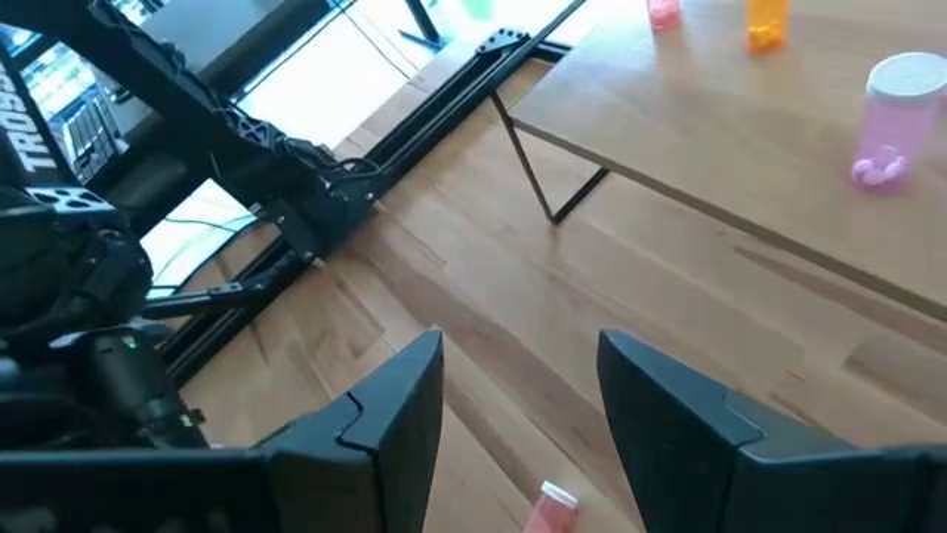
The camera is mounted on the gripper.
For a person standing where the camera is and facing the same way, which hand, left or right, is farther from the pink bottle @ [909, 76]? left
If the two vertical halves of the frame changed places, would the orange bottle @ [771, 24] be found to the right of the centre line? no
